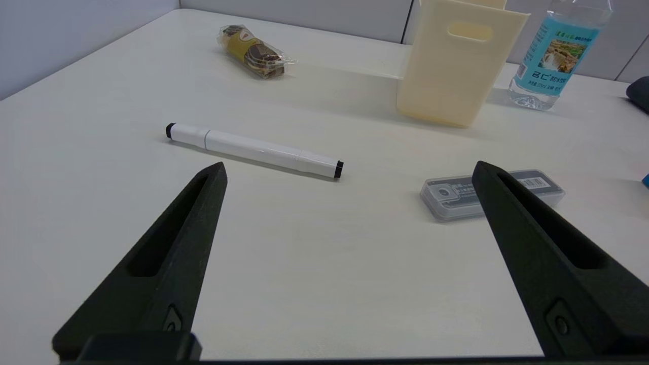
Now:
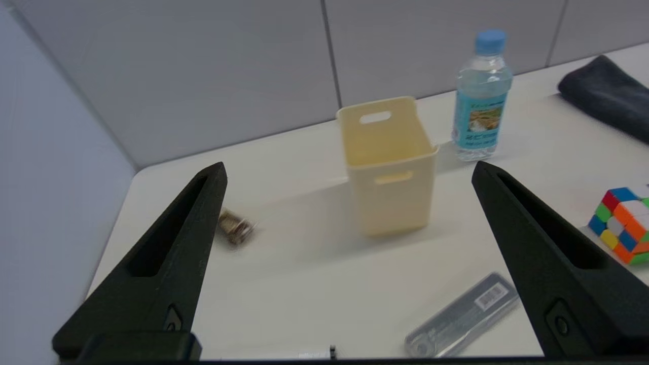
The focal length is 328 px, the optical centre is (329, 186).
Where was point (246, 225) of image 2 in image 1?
[280, 59]
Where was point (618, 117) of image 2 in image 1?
out of view
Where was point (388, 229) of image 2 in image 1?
[428, 112]
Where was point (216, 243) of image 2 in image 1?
[239, 69]
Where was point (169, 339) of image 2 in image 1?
on the gripper
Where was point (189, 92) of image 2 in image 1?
out of view
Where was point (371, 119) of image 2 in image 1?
hidden
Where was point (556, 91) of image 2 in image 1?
[625, 95]
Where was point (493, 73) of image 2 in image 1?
out of view
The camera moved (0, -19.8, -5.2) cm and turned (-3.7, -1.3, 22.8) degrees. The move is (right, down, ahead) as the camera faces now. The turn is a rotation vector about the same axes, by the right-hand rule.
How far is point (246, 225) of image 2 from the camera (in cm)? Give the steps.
In image 1: (280, 59)
Lens distortion: small
Without the rotation = (280, 59) rotated by (3.7, 1.3, -22.8) degrees = (236, 64)
Disparity in y = 64 - 225 = -161 px
Pixels from centre = 64 - 186 = -122 px
Depth = (focal length * move down - pixels from centre * move ahead) / disparity = (328 * (-19.8) - (-122) * (-5.2)) / (-161) = (-6494.4 - 634.4) / (-161) = -7128.8 / (-161) = 44.3 cm
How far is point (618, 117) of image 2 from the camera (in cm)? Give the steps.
In image 1: out of view, so can't triangulate
Depth: about 47.5 cm
